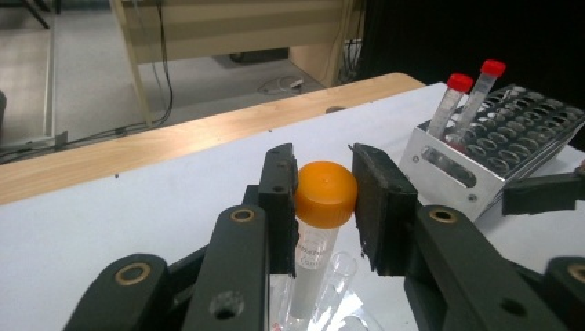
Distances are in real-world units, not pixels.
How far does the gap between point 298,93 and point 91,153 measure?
5.575 ft

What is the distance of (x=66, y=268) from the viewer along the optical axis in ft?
0.818

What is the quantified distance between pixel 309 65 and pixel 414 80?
5.288 feet

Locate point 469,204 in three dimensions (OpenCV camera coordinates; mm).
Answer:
(183, 40, 307)

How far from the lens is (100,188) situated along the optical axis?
31.9 cm

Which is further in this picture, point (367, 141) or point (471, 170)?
point (367, 141)

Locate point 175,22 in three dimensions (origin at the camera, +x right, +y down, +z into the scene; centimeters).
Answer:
(-51.6, -63.5, 132.2)

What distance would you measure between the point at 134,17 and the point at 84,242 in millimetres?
1265

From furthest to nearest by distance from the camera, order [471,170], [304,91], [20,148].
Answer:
[304,91] > [20,148] > [471,170]

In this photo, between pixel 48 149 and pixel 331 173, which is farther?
pixel 48 149

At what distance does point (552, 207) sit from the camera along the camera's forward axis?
185 millimetres

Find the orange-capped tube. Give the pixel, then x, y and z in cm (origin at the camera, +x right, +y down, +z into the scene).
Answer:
(324,197), at (1.0, 1.0, 9.4)

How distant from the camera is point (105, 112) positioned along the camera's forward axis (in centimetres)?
165.4

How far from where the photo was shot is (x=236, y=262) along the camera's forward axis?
0.056 meters

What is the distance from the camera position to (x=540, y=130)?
34.4 centimetres

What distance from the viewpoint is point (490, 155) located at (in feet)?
0.977

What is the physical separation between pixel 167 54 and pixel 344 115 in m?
1.202

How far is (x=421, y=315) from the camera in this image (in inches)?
2.76
